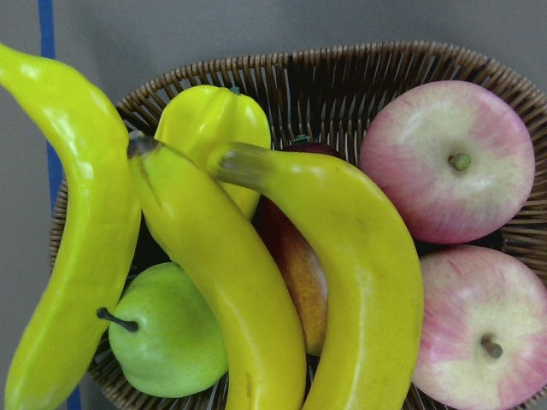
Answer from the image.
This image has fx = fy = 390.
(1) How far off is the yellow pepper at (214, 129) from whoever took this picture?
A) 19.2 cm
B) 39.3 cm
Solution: A)
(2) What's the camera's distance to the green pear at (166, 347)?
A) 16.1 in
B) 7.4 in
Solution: B)
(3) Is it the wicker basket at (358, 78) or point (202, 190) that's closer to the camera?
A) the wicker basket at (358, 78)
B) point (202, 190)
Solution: B)
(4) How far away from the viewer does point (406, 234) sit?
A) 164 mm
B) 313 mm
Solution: A)
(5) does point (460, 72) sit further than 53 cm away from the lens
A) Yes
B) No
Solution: B)
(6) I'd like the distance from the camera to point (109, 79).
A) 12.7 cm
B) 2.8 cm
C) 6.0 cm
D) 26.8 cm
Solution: D)
